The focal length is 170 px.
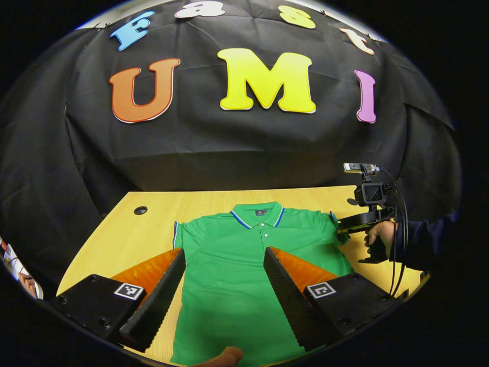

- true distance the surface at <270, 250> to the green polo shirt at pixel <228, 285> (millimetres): 221
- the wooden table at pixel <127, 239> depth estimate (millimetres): 355
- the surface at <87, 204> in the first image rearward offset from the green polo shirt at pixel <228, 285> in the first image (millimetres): 213
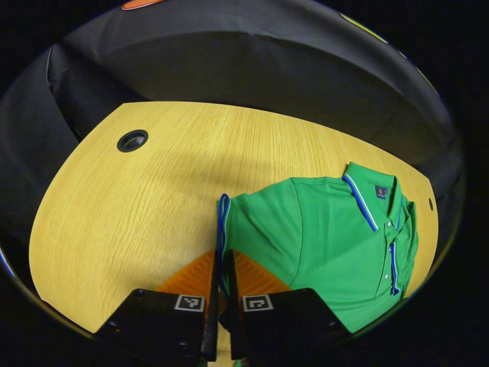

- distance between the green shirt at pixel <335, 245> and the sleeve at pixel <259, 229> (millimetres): 94
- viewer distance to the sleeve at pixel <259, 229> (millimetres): 154
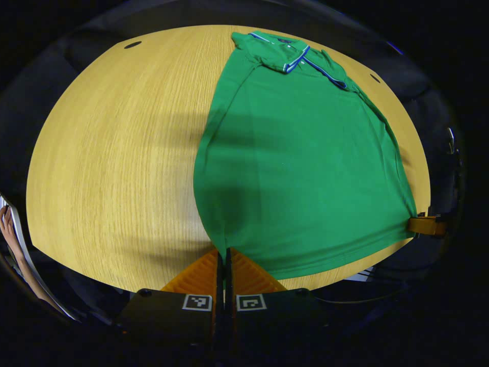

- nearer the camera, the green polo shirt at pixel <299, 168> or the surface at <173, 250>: surface at <173, 250>
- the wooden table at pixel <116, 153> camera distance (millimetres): 148
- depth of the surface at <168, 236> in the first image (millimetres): 400
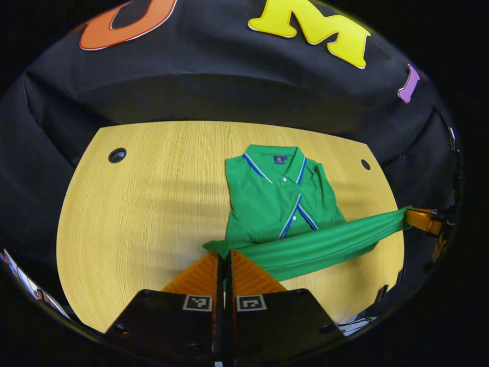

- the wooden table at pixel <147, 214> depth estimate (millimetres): 270
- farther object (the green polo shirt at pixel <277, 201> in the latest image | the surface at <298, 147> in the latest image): surface at <298, 147> in the latest image
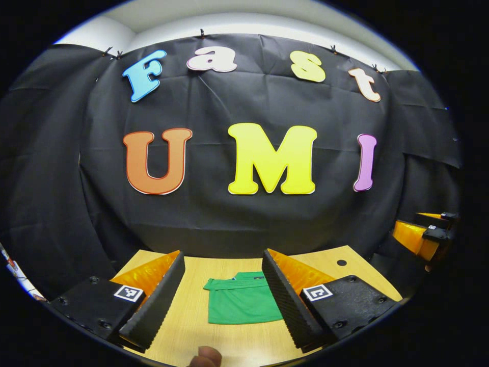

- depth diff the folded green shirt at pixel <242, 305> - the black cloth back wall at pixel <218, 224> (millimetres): -233
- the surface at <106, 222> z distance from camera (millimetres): 547
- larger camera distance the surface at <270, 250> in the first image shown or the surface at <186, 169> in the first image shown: surface at <186, 169> in the first image shown
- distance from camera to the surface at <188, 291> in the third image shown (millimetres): 75
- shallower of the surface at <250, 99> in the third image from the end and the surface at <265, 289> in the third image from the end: surface at <265, 289> in the third image from the end
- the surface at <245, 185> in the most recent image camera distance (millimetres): 582
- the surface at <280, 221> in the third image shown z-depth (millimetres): 166
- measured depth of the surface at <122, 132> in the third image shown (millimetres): 153
